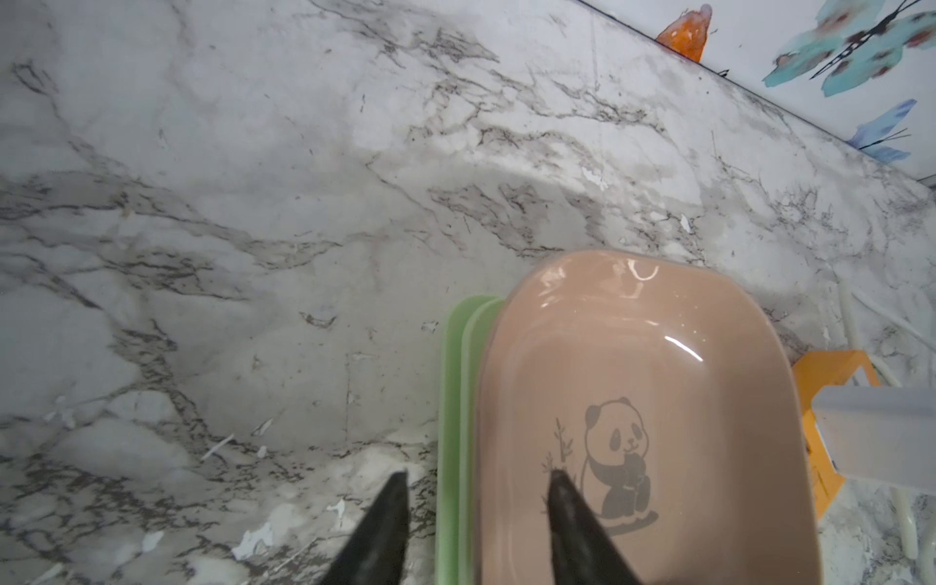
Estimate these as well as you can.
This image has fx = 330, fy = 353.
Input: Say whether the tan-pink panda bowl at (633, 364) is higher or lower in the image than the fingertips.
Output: higher
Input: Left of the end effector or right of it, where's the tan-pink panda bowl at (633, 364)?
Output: right
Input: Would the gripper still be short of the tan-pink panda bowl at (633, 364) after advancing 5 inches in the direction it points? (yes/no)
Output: no
